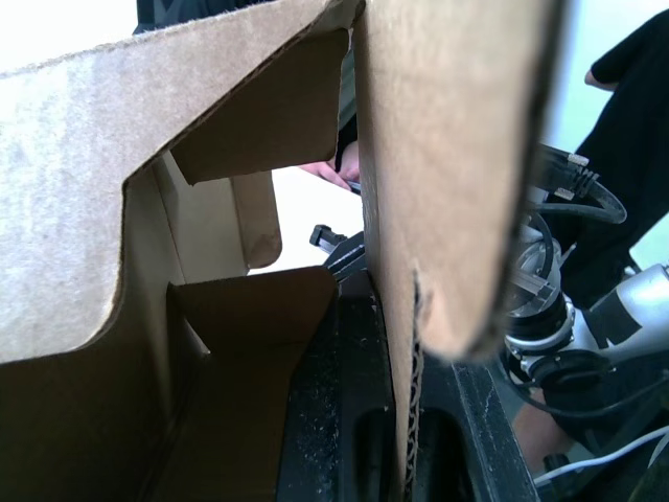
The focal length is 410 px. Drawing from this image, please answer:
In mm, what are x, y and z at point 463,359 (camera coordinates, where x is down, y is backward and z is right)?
(12, -43, 14)

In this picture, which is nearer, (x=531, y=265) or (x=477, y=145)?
(x=477, y=145)

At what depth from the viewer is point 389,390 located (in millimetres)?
61

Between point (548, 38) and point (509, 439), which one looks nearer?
point (548, 38)

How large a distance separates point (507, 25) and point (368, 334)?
4.7 centimetres

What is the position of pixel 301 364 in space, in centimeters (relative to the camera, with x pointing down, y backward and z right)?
(1.9, -6.7, -0.5)

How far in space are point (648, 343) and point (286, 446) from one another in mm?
376

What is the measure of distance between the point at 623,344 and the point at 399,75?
367mm

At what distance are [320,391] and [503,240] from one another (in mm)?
37

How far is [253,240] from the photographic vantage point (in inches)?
8.78

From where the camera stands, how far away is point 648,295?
1.061 ft

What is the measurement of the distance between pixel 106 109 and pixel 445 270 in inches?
1.77

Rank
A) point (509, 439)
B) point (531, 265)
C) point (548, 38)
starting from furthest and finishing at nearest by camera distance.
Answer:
point (531, 265) > point (509, 439) > point (548, 38)

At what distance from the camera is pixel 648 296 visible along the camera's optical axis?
0.323 meters

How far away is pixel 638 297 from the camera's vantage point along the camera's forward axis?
1.076 ft

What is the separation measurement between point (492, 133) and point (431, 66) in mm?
19

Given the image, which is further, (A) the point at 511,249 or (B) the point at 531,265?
(B) the point at 531,265

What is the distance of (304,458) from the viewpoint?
55mm

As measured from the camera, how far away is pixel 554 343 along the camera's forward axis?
335 mm

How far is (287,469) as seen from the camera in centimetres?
5.4

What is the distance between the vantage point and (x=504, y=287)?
0.038m

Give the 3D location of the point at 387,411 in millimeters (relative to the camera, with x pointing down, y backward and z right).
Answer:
(23, -59, 7)

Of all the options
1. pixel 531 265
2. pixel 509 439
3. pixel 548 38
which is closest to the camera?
pixel 548 38
